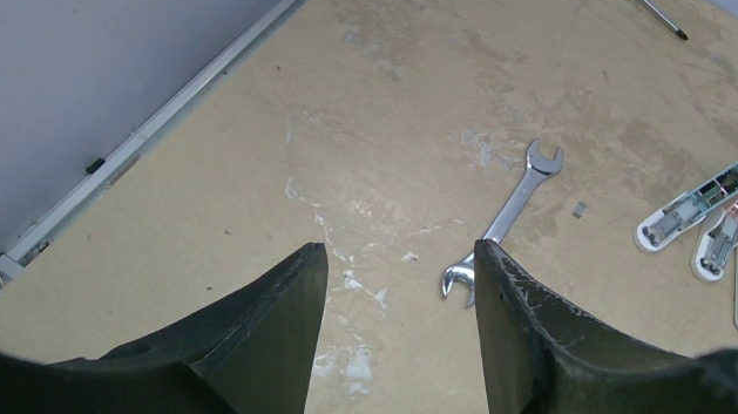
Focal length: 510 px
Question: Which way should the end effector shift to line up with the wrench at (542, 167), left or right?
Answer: right

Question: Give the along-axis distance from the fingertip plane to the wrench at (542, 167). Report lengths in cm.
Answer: 21.9 cm

